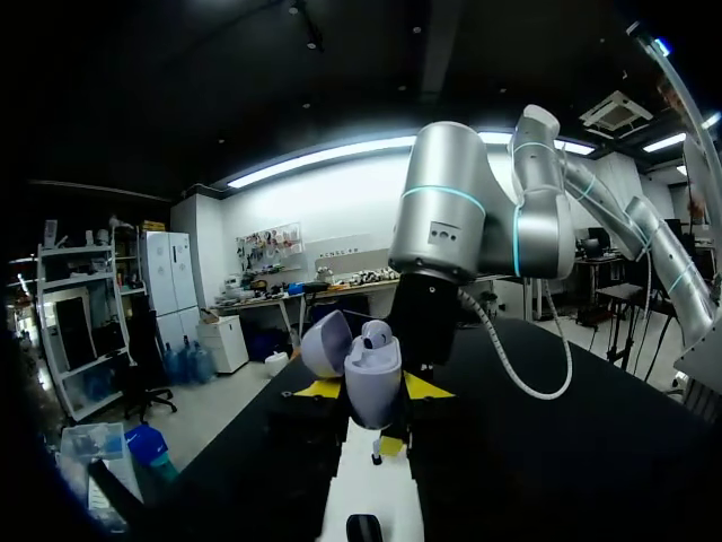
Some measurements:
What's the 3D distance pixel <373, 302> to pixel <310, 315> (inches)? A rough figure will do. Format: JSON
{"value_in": 33}
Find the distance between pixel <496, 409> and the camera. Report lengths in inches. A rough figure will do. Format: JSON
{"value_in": 11}
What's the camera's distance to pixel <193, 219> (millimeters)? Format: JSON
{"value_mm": 2718}
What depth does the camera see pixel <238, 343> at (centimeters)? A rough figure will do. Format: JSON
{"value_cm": 244}
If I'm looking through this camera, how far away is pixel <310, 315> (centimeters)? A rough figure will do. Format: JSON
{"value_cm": 287}
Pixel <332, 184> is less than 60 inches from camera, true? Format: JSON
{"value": false}
